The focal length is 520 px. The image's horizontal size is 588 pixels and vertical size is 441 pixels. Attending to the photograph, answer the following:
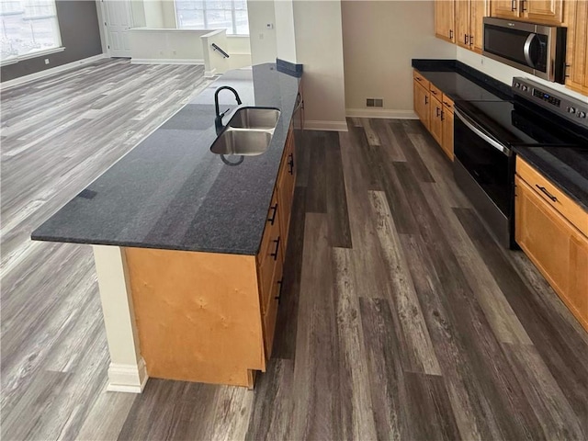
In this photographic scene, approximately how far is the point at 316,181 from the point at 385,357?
2595 millimetres

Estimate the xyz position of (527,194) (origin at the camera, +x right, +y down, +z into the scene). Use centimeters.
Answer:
(134, -15, 298)

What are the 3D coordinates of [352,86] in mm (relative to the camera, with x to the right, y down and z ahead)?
(783, -1794, 6992)

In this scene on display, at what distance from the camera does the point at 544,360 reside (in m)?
2.41

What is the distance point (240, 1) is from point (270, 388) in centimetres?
1441

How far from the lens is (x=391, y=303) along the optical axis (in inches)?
116

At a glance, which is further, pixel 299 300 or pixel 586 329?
pixel 299 300

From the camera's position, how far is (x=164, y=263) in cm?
212

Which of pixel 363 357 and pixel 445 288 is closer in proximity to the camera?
pixel 363 357

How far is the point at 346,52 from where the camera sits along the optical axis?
6797 millimetres

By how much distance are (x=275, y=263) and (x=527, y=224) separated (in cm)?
155

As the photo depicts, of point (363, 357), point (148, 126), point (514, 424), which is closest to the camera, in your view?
point (514, 424)

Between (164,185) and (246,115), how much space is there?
64.6 inches

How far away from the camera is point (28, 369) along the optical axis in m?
2.51

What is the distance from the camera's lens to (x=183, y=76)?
11.3 metres

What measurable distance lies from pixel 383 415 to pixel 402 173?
10.5 feet

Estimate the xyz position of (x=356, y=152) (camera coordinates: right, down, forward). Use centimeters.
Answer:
(69, -75, 573)

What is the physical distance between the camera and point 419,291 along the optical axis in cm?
304

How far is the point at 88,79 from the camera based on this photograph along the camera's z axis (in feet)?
36.9

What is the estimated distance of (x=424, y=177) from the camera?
487 cm

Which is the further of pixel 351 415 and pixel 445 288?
pixel 445 288

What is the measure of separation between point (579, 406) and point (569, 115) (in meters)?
1.96

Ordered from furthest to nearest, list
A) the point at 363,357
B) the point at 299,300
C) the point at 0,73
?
the point at 0,73 > the point at 299,300 > the point at 363,357
